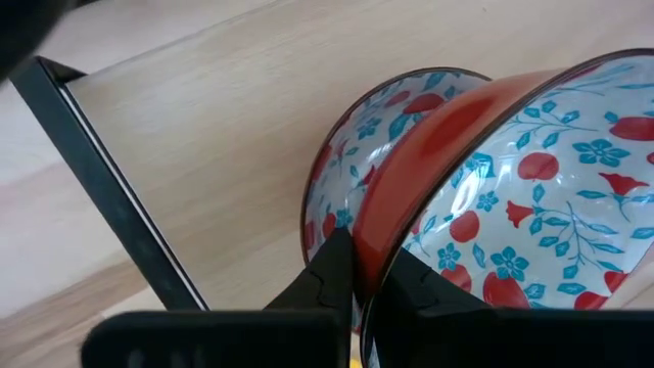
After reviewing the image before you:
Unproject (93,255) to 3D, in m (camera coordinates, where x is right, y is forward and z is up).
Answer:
(-0.202, 0.282, -0.058)

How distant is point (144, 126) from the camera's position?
14.3 centimetres

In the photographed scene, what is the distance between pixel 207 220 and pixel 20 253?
8.78 inches

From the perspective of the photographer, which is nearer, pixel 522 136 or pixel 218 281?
pixel 522 136

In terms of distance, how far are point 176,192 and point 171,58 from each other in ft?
0.19

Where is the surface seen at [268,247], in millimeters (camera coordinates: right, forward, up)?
(-31, 171, -31)

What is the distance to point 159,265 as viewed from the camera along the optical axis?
0.421 feet

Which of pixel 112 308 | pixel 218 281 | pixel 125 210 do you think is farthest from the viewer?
pixel 112 308

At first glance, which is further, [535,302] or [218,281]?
[218,281]

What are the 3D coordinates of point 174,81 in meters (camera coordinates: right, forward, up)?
(-0.067, 0.143, 0.046)

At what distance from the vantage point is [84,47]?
255mm

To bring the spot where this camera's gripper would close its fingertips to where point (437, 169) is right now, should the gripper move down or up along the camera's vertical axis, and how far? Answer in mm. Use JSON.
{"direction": "up", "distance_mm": 23}

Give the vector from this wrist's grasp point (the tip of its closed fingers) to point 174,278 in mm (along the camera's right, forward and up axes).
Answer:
(-71, 21, -17)

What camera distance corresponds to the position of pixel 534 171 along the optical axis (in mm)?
137

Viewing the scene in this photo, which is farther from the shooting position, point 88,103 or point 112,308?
point 112,308

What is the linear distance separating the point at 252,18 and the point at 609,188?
165mm

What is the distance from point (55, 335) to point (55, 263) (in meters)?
0.07

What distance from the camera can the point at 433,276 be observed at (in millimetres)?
71

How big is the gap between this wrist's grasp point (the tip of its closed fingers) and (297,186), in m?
0.07

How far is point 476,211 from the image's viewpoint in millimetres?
142

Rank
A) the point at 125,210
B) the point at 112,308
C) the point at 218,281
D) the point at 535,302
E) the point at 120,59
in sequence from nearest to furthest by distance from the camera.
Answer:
the point at 125,210 → the point at 535,302 → the point at 218,281 → the point at 120,59 → the point at 112,308

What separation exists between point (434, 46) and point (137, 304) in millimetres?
319

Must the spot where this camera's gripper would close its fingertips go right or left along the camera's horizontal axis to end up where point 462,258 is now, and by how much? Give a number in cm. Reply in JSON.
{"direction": "right", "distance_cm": 4.9}

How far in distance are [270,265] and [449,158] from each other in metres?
0.12

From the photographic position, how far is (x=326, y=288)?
6.5cm

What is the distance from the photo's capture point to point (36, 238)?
0.878ft

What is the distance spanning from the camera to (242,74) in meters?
0.15
